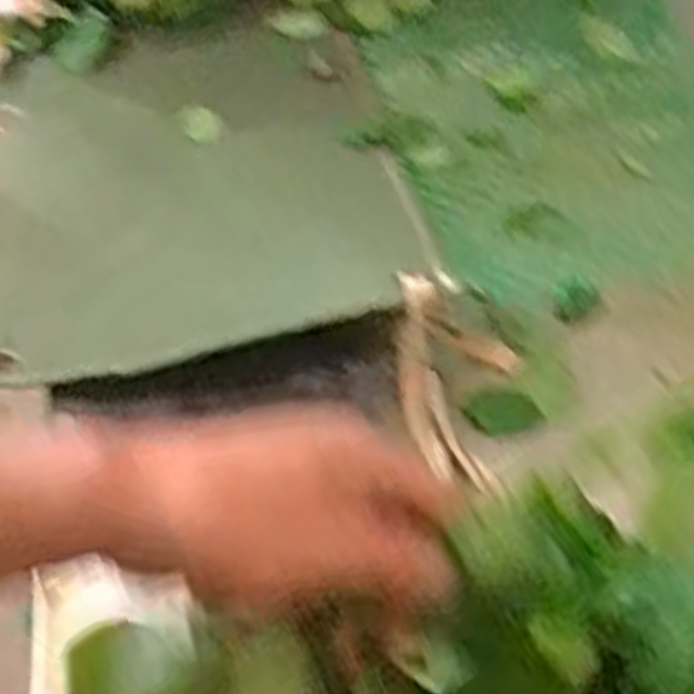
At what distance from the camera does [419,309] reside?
26.51 inches

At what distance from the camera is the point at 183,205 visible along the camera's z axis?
0.86m

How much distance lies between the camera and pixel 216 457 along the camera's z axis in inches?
15.04

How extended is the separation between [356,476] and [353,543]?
0.02 metres

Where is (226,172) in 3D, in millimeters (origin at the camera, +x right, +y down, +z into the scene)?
(-96, -138, 862)

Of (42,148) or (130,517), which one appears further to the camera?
(42,148)

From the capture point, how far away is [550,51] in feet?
3.05

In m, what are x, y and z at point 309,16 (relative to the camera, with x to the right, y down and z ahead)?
(-0.033, -0.290, 0.940)

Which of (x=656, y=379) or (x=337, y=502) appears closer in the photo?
(x=337, y=502)

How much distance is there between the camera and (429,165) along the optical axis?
0.81m

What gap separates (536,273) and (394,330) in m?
0.12

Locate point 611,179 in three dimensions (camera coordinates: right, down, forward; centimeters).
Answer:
(19.0, -12.0, 78.5)

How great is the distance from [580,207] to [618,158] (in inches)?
2.54

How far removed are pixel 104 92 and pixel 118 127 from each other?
34 mm

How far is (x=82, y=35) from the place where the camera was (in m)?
0.91

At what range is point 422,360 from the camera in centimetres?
68.7

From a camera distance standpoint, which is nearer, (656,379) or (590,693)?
(590,693)

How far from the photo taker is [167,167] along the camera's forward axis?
2.854 ft

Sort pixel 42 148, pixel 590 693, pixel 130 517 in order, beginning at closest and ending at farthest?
pixel 130 517, pixel 590 693, pixel 42 148

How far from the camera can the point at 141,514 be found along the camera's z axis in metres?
0.38

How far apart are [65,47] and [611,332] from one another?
1.686 feet

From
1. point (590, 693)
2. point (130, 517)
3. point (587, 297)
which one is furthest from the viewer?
point (587, 297)

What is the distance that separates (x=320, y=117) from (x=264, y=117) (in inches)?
2.09
